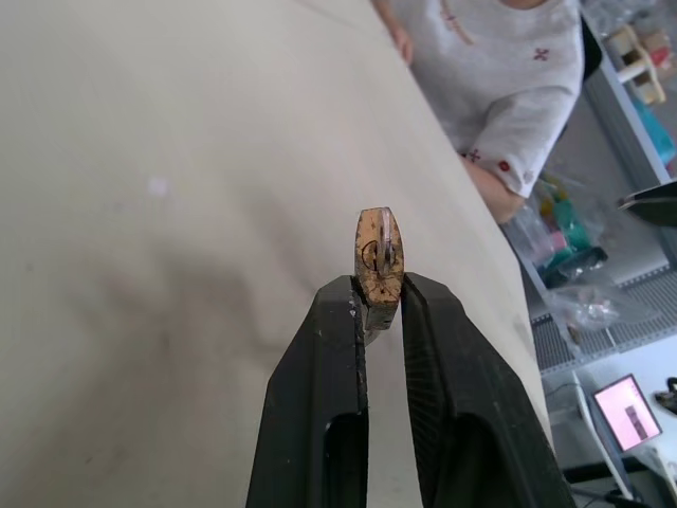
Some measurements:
the brass padlock @ [378, 259] span across (cm) ... 1
true length of the brass padlock @ [378, 259] (cm) ... 3
greater camera distance (the pale patterned shirt @ [508, 74], the brass padlock @ [378, 259]) ... pale patterned shirt
